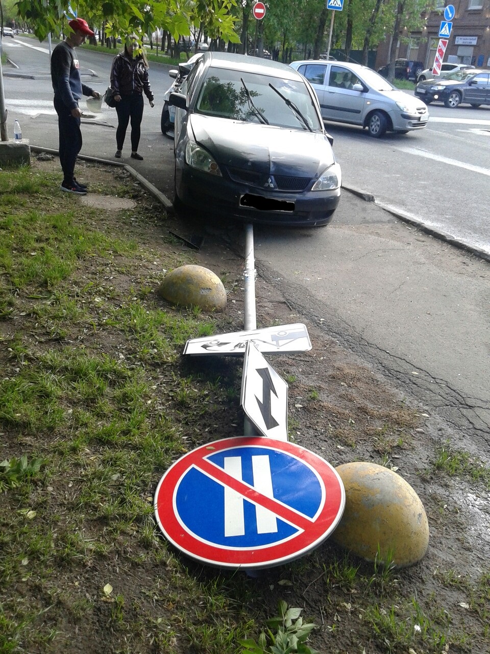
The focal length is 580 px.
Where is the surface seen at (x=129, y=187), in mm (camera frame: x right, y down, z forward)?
(-1633, -1965, 8211)

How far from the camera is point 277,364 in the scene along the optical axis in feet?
14.0

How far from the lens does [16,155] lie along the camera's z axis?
8484 mm

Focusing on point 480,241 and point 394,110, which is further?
point 394,110

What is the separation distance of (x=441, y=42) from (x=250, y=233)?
24540 millimetres

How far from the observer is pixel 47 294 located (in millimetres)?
4699

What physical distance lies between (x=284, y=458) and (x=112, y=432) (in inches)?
38.7

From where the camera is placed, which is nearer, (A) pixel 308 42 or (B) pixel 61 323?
(B) pixel 61 323

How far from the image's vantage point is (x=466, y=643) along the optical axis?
2.29 meters

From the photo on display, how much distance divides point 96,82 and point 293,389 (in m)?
22.6

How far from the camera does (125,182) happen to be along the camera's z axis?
851 centimetres

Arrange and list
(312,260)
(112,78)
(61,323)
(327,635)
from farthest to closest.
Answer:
1. (112,78)
2. (312,260)
3. (61,323)
4. (327,635)

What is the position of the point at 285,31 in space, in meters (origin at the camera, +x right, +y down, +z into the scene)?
(2.55, -18.78, 37.03)

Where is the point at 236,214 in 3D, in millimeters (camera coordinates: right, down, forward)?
(-102, -1281, 6617)

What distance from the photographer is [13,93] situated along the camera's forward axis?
57.3ft

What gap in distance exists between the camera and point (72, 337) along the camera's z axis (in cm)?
415

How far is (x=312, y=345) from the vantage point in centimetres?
466

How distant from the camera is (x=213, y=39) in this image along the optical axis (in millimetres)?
5527

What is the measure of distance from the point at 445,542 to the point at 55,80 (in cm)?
661

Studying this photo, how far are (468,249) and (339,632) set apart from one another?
587cm

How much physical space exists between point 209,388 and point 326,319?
5.73 ft

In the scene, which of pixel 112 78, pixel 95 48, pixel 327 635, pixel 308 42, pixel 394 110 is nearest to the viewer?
pixel 327 635

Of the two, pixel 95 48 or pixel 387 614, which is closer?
pixel 387 614
